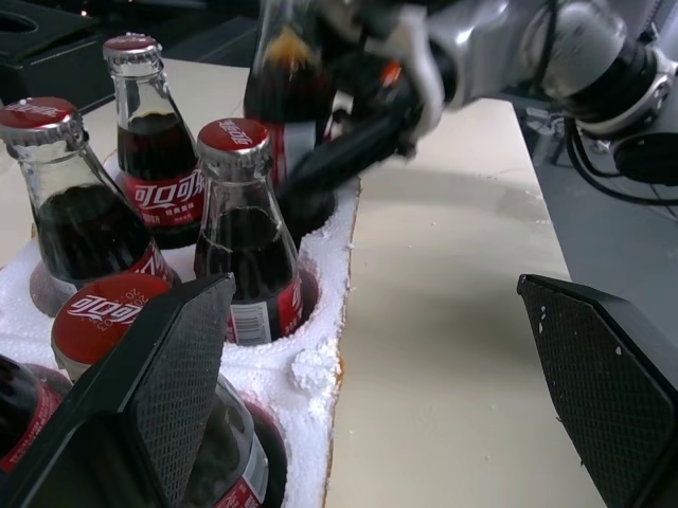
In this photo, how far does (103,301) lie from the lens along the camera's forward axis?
12.8cm

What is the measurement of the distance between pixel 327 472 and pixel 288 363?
0.047 meters

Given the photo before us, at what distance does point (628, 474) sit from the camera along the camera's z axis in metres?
0.064

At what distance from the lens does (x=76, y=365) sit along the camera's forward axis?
0.383 ft

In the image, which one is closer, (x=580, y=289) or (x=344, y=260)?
(x=580, y=289)

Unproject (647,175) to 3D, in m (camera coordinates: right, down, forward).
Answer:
(0.234, -0.061, 0.314)

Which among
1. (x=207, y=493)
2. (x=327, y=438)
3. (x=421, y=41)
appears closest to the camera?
(x=207, y=493)

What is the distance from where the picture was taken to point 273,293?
0.629 ft

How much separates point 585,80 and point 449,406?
0.782ft

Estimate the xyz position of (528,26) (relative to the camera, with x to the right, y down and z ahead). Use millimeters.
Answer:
(117, -141, 255)

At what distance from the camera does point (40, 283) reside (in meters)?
0.203

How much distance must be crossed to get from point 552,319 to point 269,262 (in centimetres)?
12.3

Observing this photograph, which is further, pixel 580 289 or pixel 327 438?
pixel 327 438

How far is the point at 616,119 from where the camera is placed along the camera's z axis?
0.977 feet

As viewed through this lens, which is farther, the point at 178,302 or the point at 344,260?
the point at 344,260

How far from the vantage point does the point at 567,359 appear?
82mm

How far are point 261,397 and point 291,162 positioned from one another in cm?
12.2

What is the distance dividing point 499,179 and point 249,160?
399mm

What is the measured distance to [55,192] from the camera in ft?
0.564

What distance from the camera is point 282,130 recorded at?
222 millimetres

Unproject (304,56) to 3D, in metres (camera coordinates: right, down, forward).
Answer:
(-0.018, -0.104, 0.218)

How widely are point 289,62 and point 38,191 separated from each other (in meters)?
0.130

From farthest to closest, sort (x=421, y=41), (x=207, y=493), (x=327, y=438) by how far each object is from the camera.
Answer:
(x=421, y=41)
(x=327, y=438)
(x=207, y=493)
